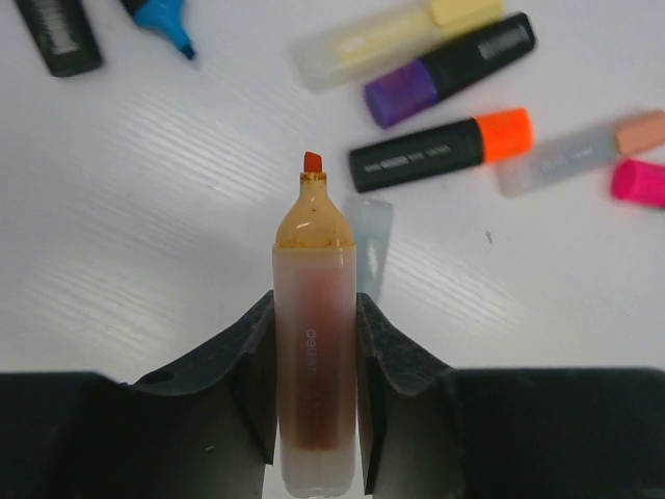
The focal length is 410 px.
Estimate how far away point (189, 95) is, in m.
0.200
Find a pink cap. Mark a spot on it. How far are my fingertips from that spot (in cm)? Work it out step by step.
Where the fingertips would meet: pixel (319, 299), depth ≈ 14.9 cm
Pink cap: pixel (638, 182), depth ≈ 24.3 cm
Forward = object depth − fingertip depth = 24.3 − 14.9 = 9.4 cm
Right of the fingertips ≈ 18.9 cm
Down from the fingertips ≈ -6.0 cm
Distance = √(forward² + right² + down²) = √(9.4² + 18.9² + (-6.0)²) = 21.9 cm
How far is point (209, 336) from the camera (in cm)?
21.3
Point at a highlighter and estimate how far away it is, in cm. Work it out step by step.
Pixel: (449, 148)
Edges: (352, 172), (531, 128)
Size in pixels = √((531 − 352)² + (172 − 128)²) = 184 px
Actual size ≈ 10.4 cm
Depth = focal length × actual size / size in pixels = 410 × 10.4 / 184 = 23.2 cm
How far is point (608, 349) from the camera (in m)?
0.269
